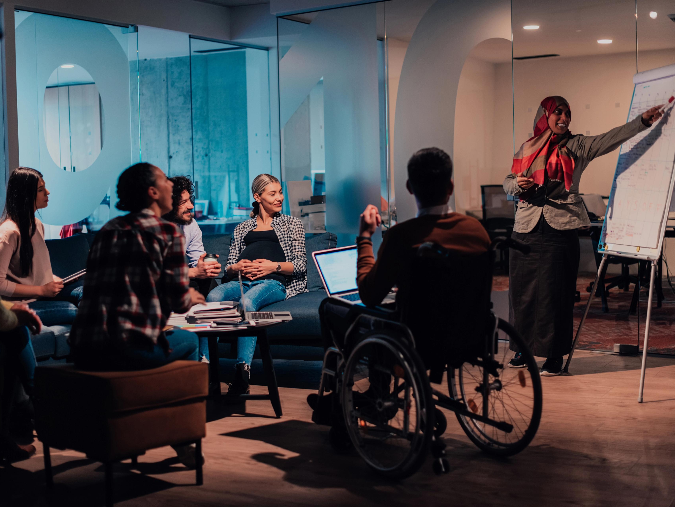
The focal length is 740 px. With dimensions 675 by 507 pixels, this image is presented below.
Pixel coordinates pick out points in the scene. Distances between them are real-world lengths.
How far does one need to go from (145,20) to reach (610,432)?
5.18 m

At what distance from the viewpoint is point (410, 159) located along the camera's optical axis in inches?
121

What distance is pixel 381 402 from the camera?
290 cm

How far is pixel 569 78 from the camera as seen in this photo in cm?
519

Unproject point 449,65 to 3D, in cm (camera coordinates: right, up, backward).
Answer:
(84, 140, -556)

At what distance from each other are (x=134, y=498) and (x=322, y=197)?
3.68 metres

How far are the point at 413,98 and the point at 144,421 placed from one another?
370cm

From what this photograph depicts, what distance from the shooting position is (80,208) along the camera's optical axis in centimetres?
625

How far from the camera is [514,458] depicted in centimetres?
310

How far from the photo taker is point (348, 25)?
5838 millimetres

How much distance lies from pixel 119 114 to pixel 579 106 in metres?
3.86

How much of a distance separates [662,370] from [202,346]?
286cm

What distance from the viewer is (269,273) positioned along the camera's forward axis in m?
4.75

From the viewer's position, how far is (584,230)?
5.93 m

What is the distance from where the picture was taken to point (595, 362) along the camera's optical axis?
4.95 m

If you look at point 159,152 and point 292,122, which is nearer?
point 292,122

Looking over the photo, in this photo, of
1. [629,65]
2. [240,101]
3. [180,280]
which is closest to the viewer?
[180,280]

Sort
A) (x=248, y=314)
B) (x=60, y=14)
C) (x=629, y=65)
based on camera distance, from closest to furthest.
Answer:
(x=248, y=314) → (x=629, y=65) → (x=60, y=14)

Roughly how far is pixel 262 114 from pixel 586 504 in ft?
20.8

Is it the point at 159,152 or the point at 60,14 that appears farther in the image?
the point at 159,152

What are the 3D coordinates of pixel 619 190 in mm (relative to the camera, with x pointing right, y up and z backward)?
(1625, 361, -4316)

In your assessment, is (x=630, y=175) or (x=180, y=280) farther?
(x=630, y=175)

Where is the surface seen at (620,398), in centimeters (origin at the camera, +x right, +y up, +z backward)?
(152, -78, -403)
